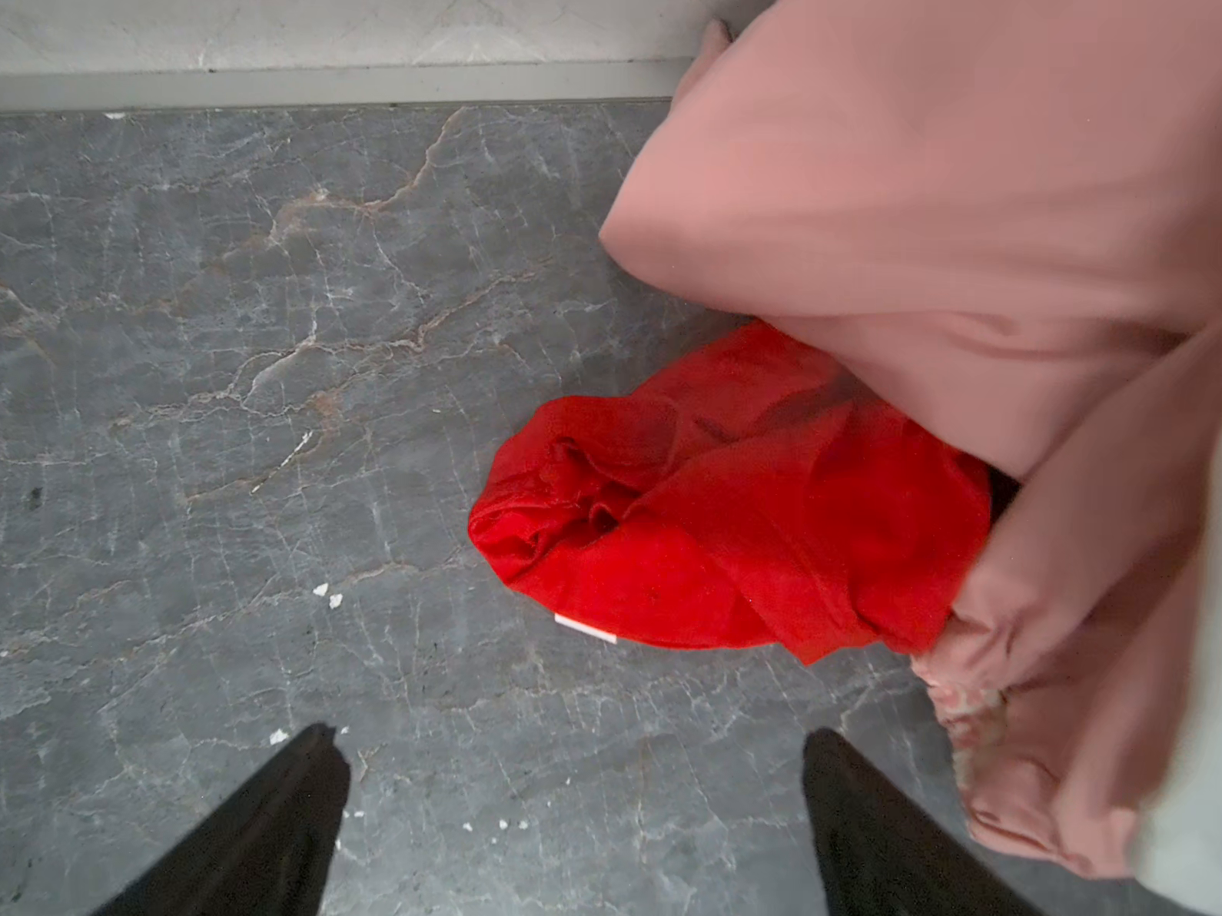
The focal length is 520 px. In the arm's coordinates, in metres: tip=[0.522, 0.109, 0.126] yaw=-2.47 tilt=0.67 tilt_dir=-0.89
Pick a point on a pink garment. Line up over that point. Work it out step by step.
Pink garment: at (982, 187)
Spot straight below the gripper: (572, 651)
Gap right in the image ≈ 0.120 m
Gap up in the image ≈ 0.131 m
Image right, in the arm's axes = (cos(yaw), sin(yaw)) = (cos(-2.47), sin(-2.47)) = (-0.783, -0.622)
Image up, in the arm's axes = (-sin(yaw), cos(yaw)) = (0.622, -0.783)
Move = gap right * image right + gap up * image up = 0.120 * (-0.783, -0.622) + 0.131 * (0.622, -0.783) = (-0.012, -0.177) m
Goal = tip + move = (0.522, 0.109) + (-0.012, -0.177) = (0.510, -0.068) m
Distance to move = sqrt((-0.012)^2 + (-0.177)^2) = 0.177 m
Lined up to begin with (within 0.02 m)? 0.177 >= 0.02, so no
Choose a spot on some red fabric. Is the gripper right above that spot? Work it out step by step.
Red fabric: at (731, 507)
Spot straight below the gripper: (572, 651)
Gap right in the image ≈ 0.051 m
Gap up in the image ≈ 0.048 m
Image right, in the arm's axes = (cos(yaw), sin(yaw)) = (cos(-2.47), sin(-2.47)) = (-0.783, -0.622)
Image up, in the arm's axes = (-sin(yaw), cos(yaw)) = (0.622, -0.783)
Move = gap right * image right + gap up * image up = 0.051 * (-0.783, -0.622) + 0.048 * (0.622, -0.783) = (-0.010, -0.069) m
Goal = tip + move = (0.522, 0.109) + (-0.010, -0.069) = (0.512, 0.040) m
Distance to move = sqrt((-0.010)^2 + (-0.069)^2) = 0.070 m
Lined up (within 0.02 m)? 0.070 >= 0.02, so no
